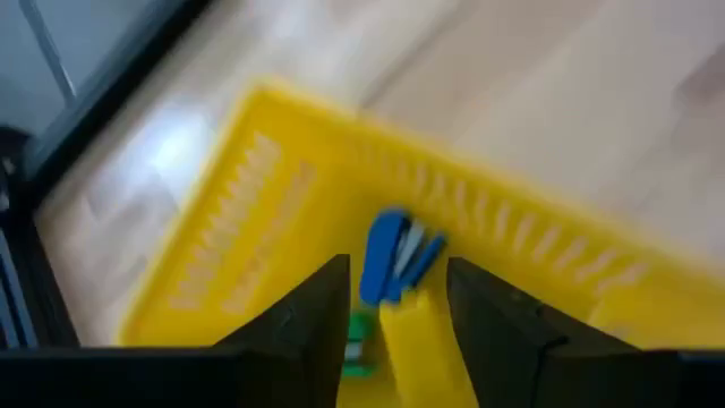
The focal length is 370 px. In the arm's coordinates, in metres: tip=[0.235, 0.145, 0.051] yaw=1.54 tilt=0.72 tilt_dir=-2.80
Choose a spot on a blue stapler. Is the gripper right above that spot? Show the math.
Blue stapler: at (387, 257)
Where the gripper would land: (422, 285)
Error right in the picture ≈ -0.011 m
Error up in the picture ≈ 0.010 m
Picture right, in the arm's axes = (cos(yaw), sin(yaw)) = (cos(1.54), sin(1.54)) = (0.031, 1.000)
Picture up, in the arm's axes = (-sin(yaw), cos(yaw)) = (-1.000, 0.031)
Move = error right × picture right + error up × picture up = -0.011 × (0.031, 1.000) + 0.010 × (-1.000, 0.031) = (-0.010, -0.011) m
New position = tip + move = (0.235, 0.145) + (-0.010, -0.011) = (0.225, 0.134) m
Length of the move = √((-0.010)² + (-0.011)²) = 0.015 m
Lined up (within 0.02 m)? 0.015 < 0.02, so yes
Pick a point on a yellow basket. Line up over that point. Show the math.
Yellow basket: at (239, 228)
Where the gripper would land: (422, 285)
Error right in the picture ≈ -0.080 m
Error up in the picture ≈ 0.027 m
Picture right, in the arm's axes = (cos(yaw), sin(yaw)) = (cos(1.54), sin(1.54)) = (0.031, 1.000)
Picture up, in the arm's axes = (-sin(yaw), cos(yaw)) = (-1.000, 0.031)
Move = error right × picture right + error up × picture up = -0.080 × (0.031, 1.000) + 0.027 × (-1.000, 0.031) = (-0.029, -0.079) m
New position = tip + move = (0.235, 0.145) + (-0.029, -0.079) = (0.206, 0.066) m
Length of the move = √((-0.029)² + (-0.079)²) = 0.084 m
Lined up already (within 0.02 m)? 0.084 ≥ 0.02, so no
